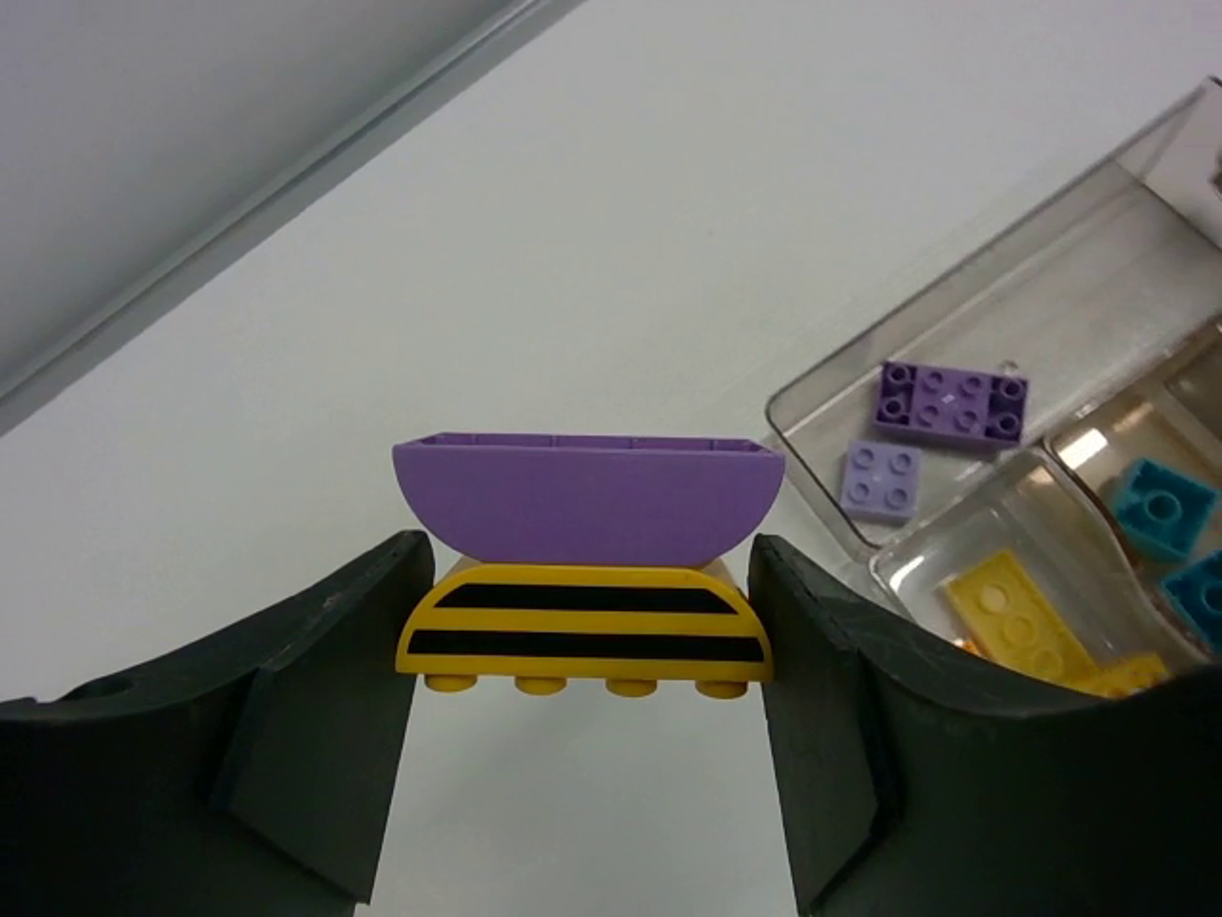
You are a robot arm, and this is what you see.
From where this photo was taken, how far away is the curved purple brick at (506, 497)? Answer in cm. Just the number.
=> 12.0
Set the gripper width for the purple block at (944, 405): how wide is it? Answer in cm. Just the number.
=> 3.5
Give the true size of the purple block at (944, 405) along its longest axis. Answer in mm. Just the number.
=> 62
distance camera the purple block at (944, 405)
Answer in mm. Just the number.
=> 332
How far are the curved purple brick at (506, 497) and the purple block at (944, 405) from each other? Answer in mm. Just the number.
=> 270
